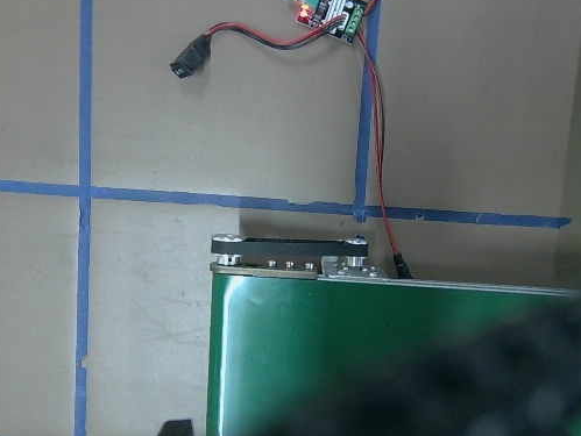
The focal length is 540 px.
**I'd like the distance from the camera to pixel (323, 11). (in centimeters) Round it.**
Somewhere near 45 centimeters.

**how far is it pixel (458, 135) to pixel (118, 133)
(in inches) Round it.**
I get 11 inches.

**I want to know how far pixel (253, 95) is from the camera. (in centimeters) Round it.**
About 47 centimeters from the camera.

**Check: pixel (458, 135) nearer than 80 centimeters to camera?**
yes

